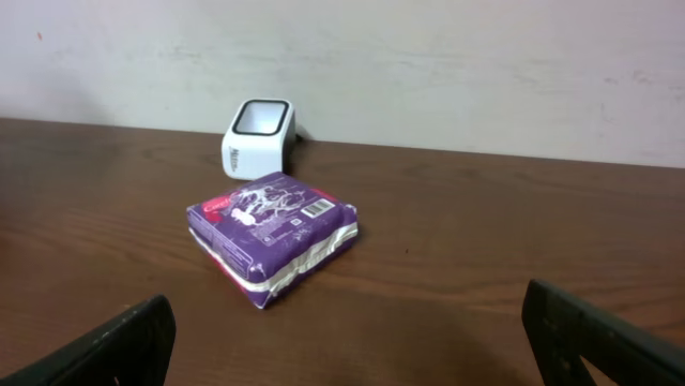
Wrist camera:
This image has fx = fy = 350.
<question>To touch the white barcode scanner, would the camera have to travel farther than the purple pack is from it?
(a) no
(b) yes</question>
<answer>b</answer>
<question>If someone slid the purple pack farther out on the gripper's same side, would it move right or left as seen by the camera?
(a) left
(b) right</question>
<answer>a</answer>
<question>In a camera frame with z pointing forward, is the z-offset from the white barcode scanner to the purple pack positive or negative?
(a) positive
(b) negative</question>
<answer>b</answer>
